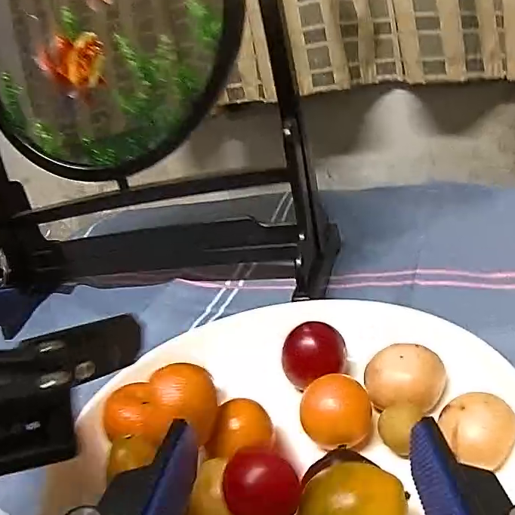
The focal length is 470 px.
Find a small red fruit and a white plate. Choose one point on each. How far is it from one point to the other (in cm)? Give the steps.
Small red fruit: pixel (313, 350), depth ≈ 26.6 cm
White plate: pixel (238, 350), depth ≈ 30.7 cm
Difference in the image plane ≈ 5.0 cm
Depth difference = 30.7 - 26.6 = 4.1 cm
Straight-line distance = sqrt(difference in the image plane^2 + depth difference^2) = sqrt(5.0^2 + 4.1^2) = 6.5 cm
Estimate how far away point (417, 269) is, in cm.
36.9
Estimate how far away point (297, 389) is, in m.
0.28
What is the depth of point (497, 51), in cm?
72.4
